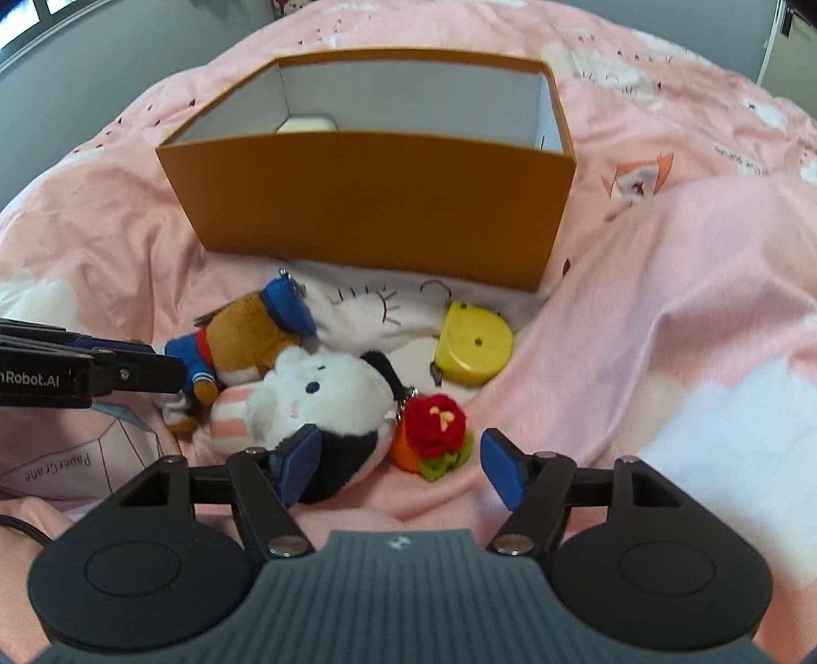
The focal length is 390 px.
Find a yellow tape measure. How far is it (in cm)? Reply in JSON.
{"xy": [473, 345], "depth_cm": 25.3}
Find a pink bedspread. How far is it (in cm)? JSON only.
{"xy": [690, 307], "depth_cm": 14.0}
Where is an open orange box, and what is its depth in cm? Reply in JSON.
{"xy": [378, 199], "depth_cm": 23.6}
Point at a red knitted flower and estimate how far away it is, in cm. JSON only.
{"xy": [434, 424], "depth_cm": 20.0}
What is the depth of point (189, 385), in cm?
21.5
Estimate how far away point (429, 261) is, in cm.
27.4
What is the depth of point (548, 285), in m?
0.270
